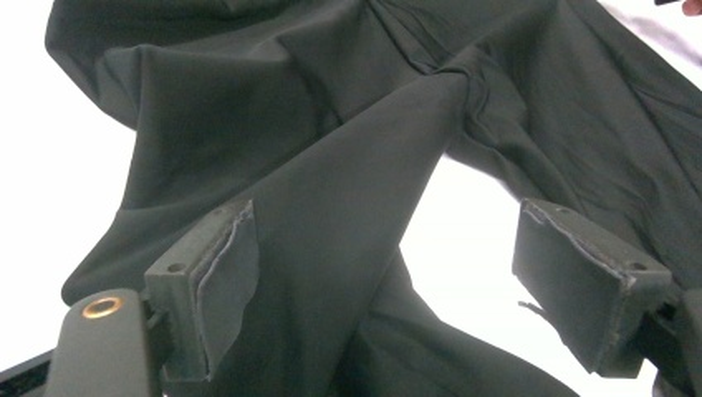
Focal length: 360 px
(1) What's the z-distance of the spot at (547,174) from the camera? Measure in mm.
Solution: I'd say 207 millimetres.
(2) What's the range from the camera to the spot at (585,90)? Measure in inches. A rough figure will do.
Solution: Approximately 10 inches.
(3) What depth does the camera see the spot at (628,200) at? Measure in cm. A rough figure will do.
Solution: It's about 21 centimetres away.
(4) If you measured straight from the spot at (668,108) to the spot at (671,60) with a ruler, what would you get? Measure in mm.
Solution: Around 86 millimetres.
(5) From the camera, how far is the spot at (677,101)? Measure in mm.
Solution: Estimated at 260 millimetres.
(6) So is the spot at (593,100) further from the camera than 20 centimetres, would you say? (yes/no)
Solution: yes
